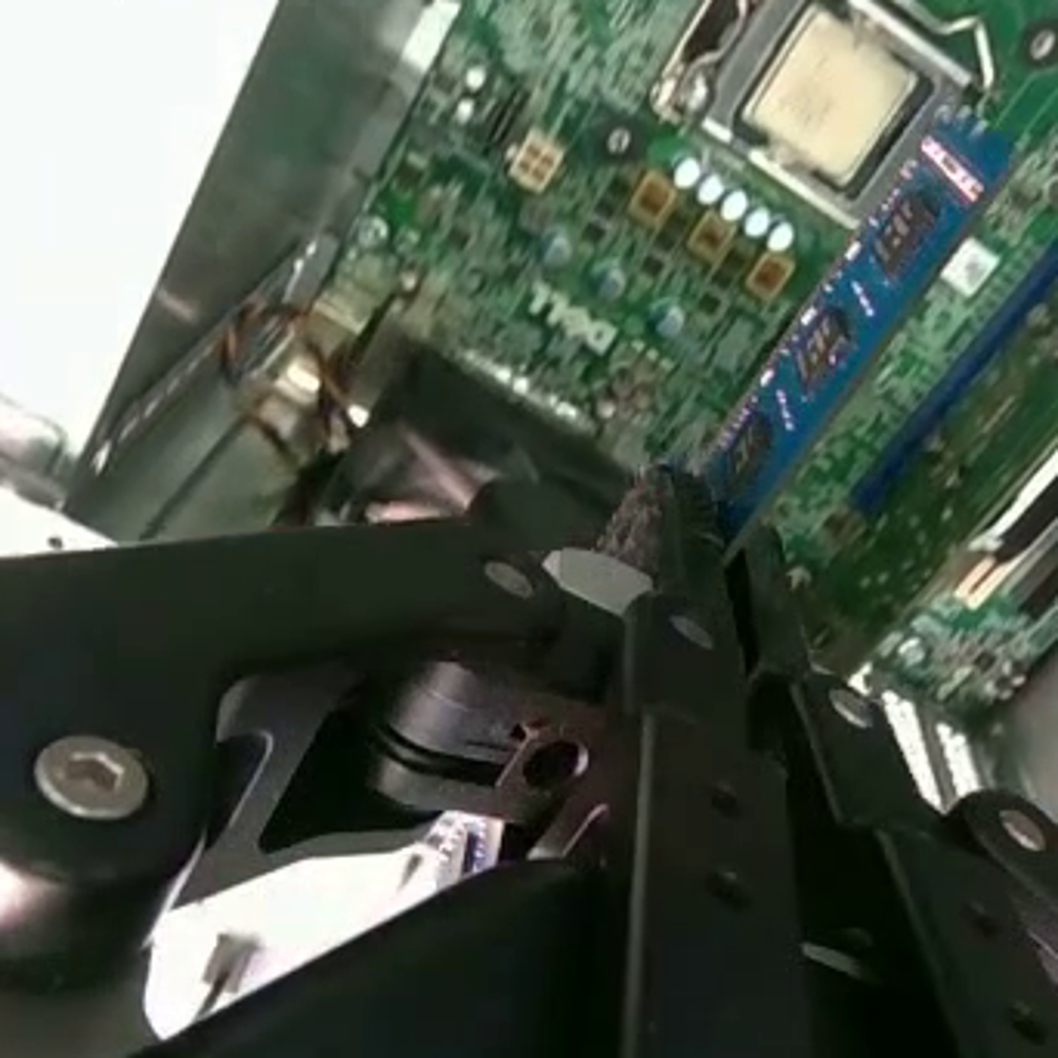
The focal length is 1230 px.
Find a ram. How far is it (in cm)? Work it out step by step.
Pixel: (861, 295)
Edge pixels: (722, 504), (983, 128)
Apparent size = √((983 − 722)² + (504 − 128)²) = 458 px
Real size ≈ 5.5 cm
Distance = focal length × real size ÷ apparent size = 1230 × 5.5 ÷ 458 = 14.8 cm
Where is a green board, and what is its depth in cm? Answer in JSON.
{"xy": [586, 94], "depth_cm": 30.8}
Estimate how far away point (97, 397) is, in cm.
20.7
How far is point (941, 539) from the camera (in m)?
0.30
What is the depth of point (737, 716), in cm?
11.7
